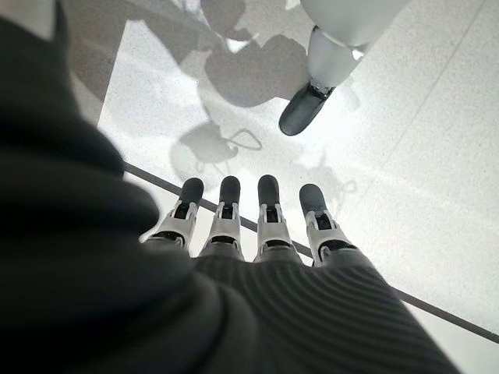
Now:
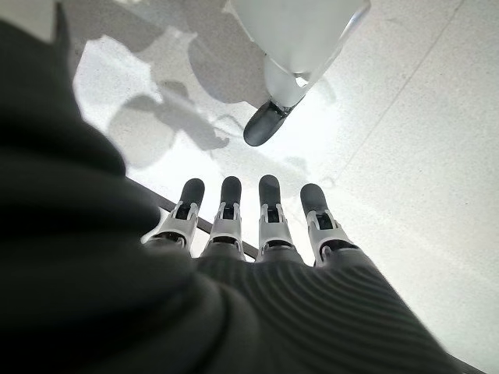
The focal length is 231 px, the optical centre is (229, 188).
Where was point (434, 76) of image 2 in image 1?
[484, 41]
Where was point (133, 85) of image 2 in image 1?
[165, 87]
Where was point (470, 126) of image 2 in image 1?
out of view
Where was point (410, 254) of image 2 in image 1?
[475, 239]
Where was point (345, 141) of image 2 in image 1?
[393, 120]
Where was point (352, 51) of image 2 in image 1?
[392, 22]
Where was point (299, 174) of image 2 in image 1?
[342, 161]
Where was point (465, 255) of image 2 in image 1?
out of view
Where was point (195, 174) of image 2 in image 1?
[231, 171]
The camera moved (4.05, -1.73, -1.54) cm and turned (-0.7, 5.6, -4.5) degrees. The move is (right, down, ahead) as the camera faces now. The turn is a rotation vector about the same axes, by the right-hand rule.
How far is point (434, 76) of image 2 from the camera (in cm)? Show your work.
In image 1: (484, 41)
Lens distortion: too large to triangulate
Estimated depth ~ 51.4 cm
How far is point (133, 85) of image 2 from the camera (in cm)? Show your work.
In image 1: (165, 87)
Lens distortion: small
Corrected for the turn = (165, 87) rotated by (0.7, -5.6, 4.5) degrees = (148, 75)
Shift in x = 148 - 133 = 15 px
Pixels from centre = 148 - 229 = -81 px
Depth = (focal length * move right - pixels from centre * move ahead) / shift = (231 * 4.05 - (-81) * (-1.54)) / 15 = (935.55 - 124.74) / 15 = 810.81 / 15 = 54.1 cm
